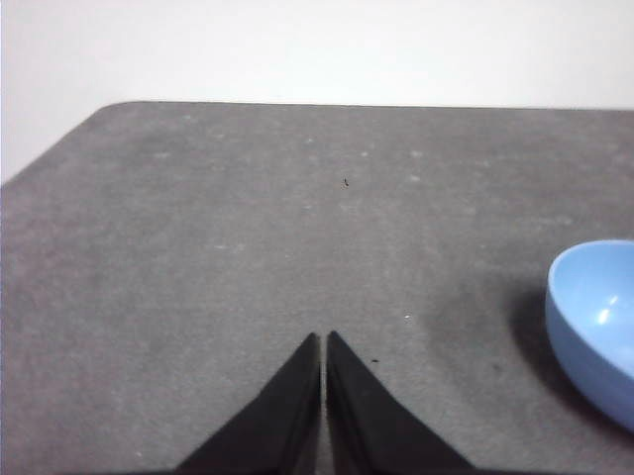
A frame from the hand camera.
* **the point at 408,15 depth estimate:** 63.2cm
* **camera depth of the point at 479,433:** 23.4cm
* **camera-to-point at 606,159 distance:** 55.1cm
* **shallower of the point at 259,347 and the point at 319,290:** the point at 259,347
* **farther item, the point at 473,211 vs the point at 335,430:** the point at 473,211
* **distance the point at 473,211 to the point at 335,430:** 36.6cm
